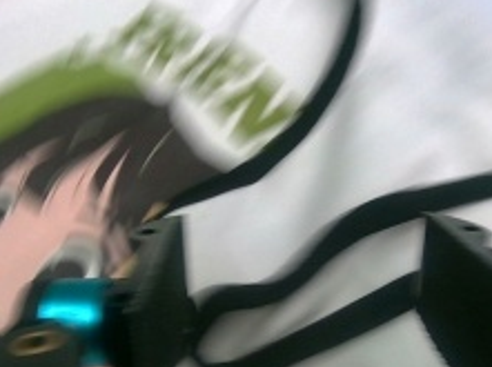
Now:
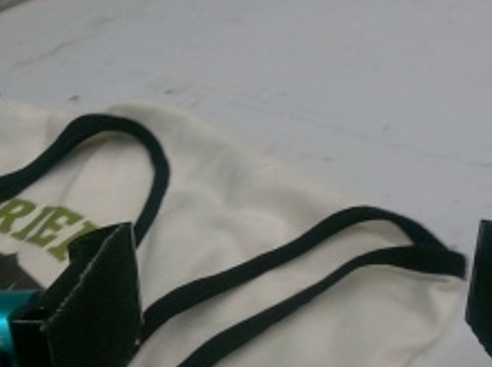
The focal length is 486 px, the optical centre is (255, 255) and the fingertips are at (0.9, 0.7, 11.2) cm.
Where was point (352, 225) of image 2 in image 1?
out of view
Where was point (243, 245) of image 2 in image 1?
[470, 155]
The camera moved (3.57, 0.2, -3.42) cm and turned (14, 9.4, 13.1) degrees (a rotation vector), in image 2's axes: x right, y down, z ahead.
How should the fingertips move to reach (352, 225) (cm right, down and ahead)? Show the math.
Same point in image 1: out of view, so can't triangulate
Estimated depth: about 19.9 cm
Right of the camera = (x - centre x) * depth / focal length = (352 - 255) * 19.9 / 486 = 4.0 cm
Down from the camera = (y - centre y) * depth / focal length = (225 - 255) * 19.9 / 486 = -1.2 cm
Offset = (right, down, depth) - fingertips = (4.0, -1.2, 19.9) - (0.9, 0.7, 11.2) = (3.1, -1.9, 8.7) cm
Between the fingers? no
